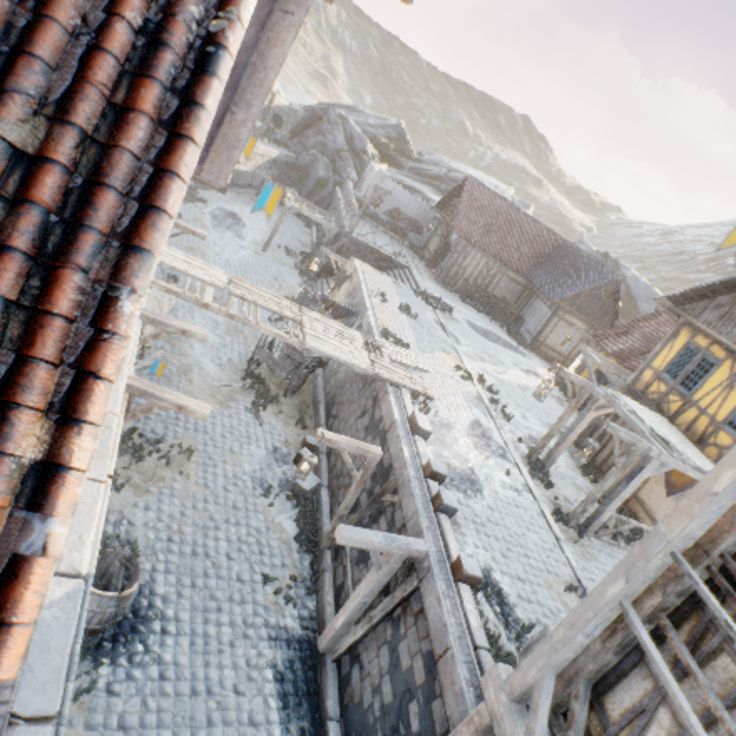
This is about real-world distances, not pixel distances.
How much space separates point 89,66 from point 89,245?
2.65 ft

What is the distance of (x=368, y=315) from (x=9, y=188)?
1693cm

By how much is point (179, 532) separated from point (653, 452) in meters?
10.9

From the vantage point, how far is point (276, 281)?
27.0 metres

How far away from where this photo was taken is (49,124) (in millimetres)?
2364

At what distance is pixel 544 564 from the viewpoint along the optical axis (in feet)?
37.7

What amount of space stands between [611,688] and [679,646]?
1251mm

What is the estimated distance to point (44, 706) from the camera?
4969 millimetres

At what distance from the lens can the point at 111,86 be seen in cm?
249

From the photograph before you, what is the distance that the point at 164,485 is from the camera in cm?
1247

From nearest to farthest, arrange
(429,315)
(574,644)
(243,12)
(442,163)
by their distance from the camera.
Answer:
(243,12) → (574,644) → (429,315) → (442,163)

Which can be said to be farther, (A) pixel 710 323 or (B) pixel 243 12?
(A) pixel 710 323

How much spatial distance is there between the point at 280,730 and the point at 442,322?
57.6 ft

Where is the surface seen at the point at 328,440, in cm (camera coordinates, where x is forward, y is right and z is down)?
(1127, -78, 150)

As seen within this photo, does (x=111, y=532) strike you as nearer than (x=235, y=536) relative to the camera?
Yes

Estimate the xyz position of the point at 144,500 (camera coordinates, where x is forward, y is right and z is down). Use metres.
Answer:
(11.84, -4.70, 2.81)

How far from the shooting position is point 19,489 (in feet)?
7.25

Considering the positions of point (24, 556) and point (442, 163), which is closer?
point (24, 556)

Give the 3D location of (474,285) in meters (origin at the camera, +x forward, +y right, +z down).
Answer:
(31.50, 6.44, -4.98)

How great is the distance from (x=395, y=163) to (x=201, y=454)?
41.0m

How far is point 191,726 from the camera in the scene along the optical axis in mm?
8604

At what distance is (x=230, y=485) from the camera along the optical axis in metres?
13.5

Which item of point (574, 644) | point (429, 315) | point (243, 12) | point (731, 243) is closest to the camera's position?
point (243, 12)
